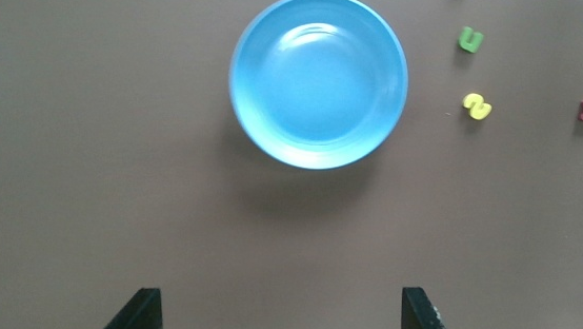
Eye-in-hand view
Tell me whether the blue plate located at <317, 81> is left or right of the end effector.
right
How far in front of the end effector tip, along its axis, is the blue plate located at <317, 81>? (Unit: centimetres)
32.2
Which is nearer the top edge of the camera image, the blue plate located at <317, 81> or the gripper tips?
the blue plate located at <317, 81>
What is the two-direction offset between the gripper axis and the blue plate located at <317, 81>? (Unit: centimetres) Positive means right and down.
[2.0, -10.4]
